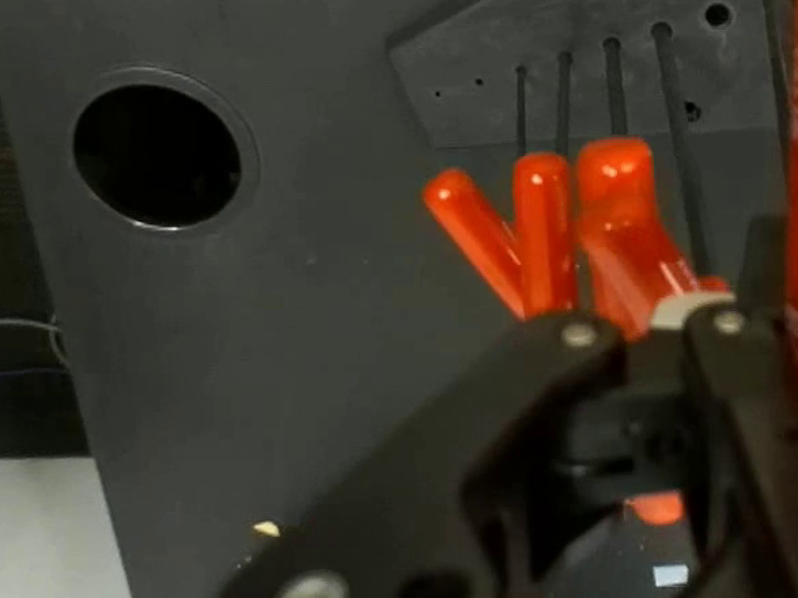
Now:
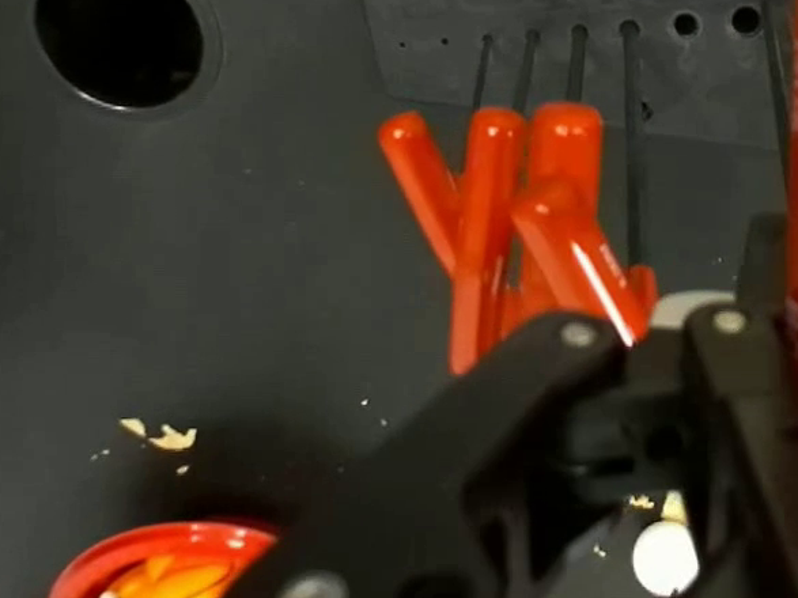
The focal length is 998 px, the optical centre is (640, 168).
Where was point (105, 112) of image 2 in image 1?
[163, 235]
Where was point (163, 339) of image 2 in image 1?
[272, 438]
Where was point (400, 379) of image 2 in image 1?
hidden
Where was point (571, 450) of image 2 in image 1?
on the gripper
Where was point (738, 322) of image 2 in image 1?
on the gripper
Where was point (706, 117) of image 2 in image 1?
[745, 104]
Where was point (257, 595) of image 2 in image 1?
on the gripper
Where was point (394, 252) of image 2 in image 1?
[471, 306]
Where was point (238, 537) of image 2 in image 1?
out of view
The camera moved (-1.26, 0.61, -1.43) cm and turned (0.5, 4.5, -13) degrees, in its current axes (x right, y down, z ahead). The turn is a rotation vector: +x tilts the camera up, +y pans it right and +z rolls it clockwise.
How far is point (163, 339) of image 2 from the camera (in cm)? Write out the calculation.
Match in image 1: (272, 438)
Lens distortion: small
With the camera's turn undone = (272, 438) rotated by (-0.5, -4.5, 13) degrees = (125, 355)
Disparity in x = 125 - 163 = -38 px
Pixels from centre = 125 - 640 = -515 px
Depth = (focal length * move right - pixels from centre * move ahead) / disparity = (998 * (-1.26) - (-515) * (-1.43)) / (-38) = (-1257.48 - 736.45) / (-38) = -1993.93 / (-38) = 52.5 cm
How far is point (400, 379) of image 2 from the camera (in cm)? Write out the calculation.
Match in image 1: hidden, so can't triangulate
Depth by eye ≈ 54.4 cm
